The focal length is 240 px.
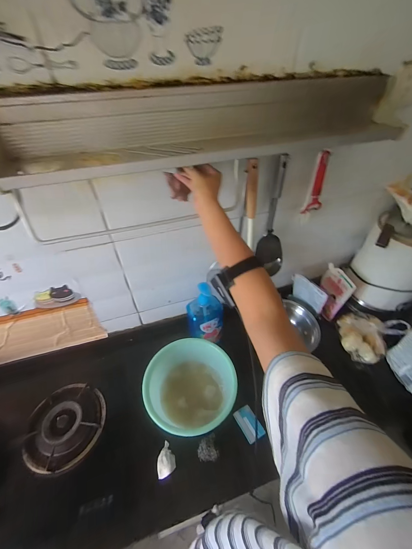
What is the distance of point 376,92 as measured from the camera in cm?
55.2

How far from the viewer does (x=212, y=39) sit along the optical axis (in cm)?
41.8

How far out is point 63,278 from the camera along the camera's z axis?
2.114 ft

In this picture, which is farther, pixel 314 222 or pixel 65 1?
pixel 314 222

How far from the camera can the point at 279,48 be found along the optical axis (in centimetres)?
48.1

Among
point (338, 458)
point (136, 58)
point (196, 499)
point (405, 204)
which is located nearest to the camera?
point (338, 458)

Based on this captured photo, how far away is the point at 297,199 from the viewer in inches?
29.05

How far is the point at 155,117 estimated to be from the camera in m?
0.442

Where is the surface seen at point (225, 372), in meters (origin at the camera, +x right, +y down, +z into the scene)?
(0.060, 0.293, 0.708)

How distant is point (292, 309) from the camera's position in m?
0.905

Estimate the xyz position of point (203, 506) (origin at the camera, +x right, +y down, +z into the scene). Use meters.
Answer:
(-0.006, 0.561, 0.572)

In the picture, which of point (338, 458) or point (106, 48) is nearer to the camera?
point (338, 458)

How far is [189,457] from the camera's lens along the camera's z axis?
24.88 inches

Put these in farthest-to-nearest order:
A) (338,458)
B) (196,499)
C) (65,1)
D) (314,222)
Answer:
1. (314,222)
2. (196,499)
3. (65,1)
4. (338,458)

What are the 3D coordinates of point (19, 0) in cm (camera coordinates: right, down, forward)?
(-25.8, -38.0, 32.8)

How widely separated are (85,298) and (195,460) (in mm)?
543

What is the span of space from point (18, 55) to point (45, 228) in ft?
0.920

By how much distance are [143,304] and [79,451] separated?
43.5 centimetres

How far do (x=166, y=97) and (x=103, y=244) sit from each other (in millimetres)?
361

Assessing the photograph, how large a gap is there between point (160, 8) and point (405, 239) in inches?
37.49

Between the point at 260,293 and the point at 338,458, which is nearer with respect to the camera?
the point at 338,458

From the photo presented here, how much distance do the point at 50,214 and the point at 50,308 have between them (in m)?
0.332

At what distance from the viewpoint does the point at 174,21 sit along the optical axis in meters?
0.390
